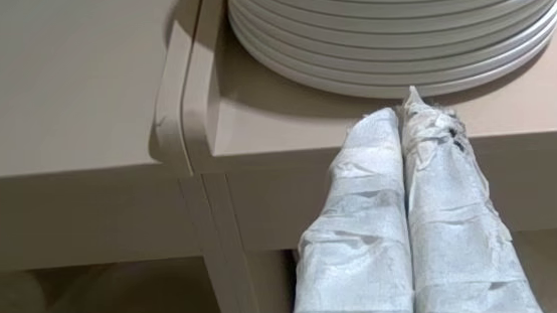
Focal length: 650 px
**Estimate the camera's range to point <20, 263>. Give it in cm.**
45.0

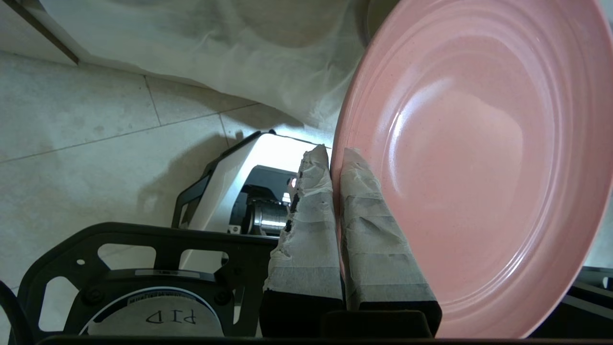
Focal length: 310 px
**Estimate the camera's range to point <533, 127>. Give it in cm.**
18.6

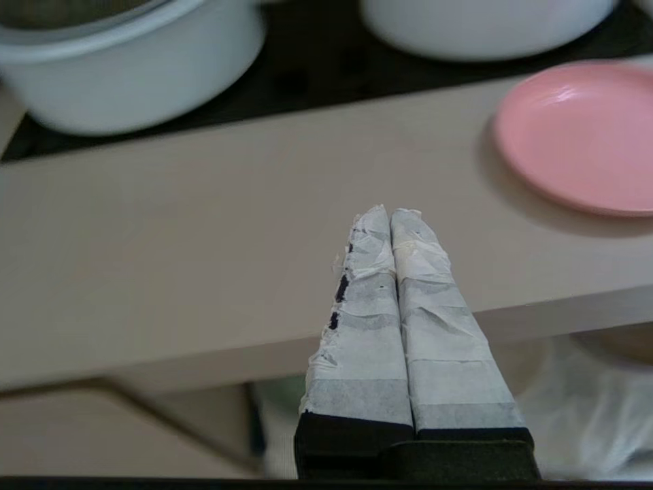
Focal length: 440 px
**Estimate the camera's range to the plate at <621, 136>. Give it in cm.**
39.8

